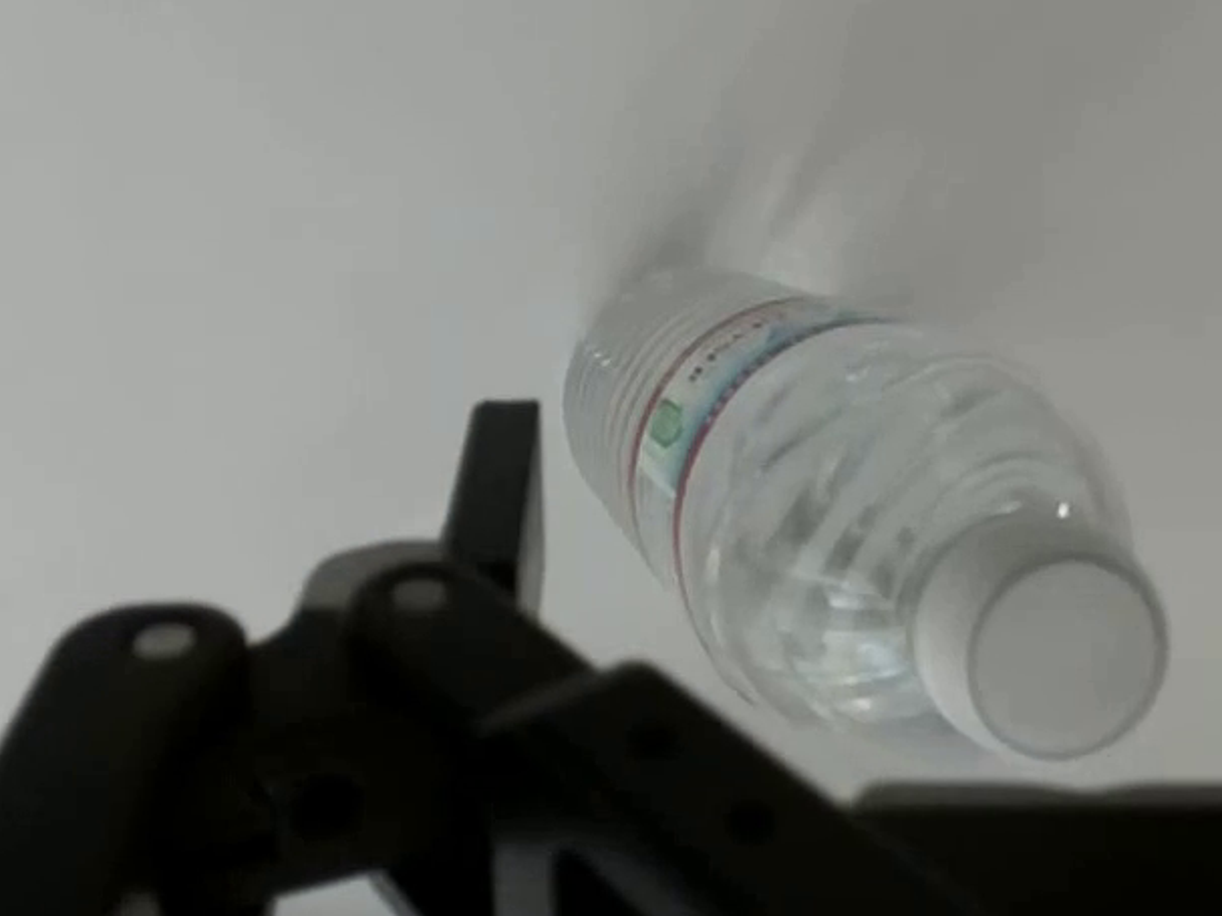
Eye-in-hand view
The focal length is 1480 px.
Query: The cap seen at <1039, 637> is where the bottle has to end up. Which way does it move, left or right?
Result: Right.
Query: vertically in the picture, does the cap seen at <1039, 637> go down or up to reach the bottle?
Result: Up.
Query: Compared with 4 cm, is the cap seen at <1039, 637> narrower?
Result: Yep.
